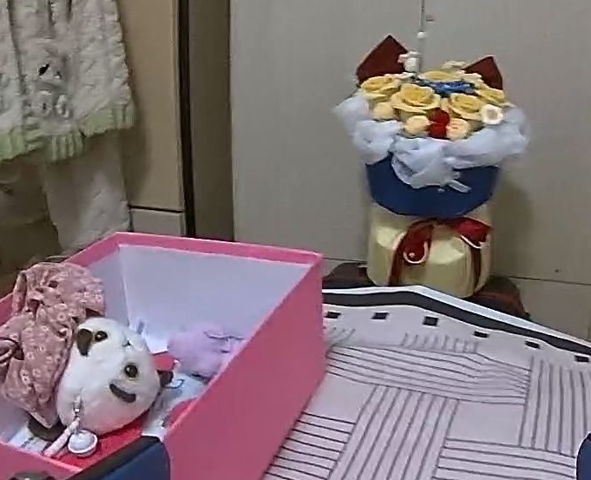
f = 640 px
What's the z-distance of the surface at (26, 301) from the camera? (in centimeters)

45.2 cm

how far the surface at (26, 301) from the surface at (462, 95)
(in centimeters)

65.0 cm

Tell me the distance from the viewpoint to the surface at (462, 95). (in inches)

34.3 in

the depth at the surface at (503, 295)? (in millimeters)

1033 mm

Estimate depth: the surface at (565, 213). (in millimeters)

1082 mm

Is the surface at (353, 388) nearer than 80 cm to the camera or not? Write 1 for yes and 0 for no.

1

